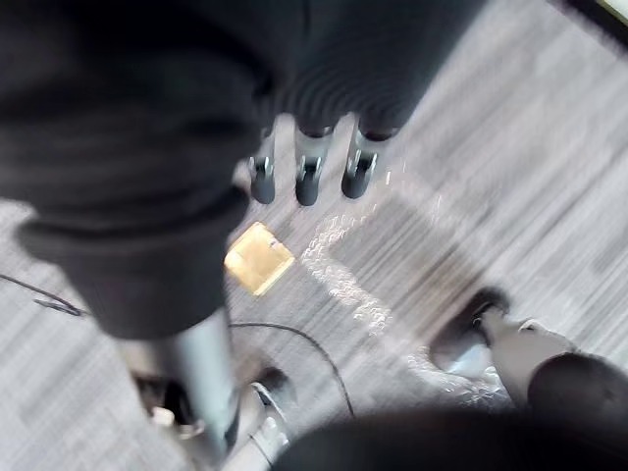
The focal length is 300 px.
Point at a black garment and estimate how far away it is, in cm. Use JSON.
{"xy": [135, 102], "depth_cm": 5.2}
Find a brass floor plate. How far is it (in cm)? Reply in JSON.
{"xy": [258, 259], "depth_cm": 59.4}
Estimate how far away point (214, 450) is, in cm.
19.7
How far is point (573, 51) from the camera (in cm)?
62.4
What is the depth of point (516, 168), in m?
0.608
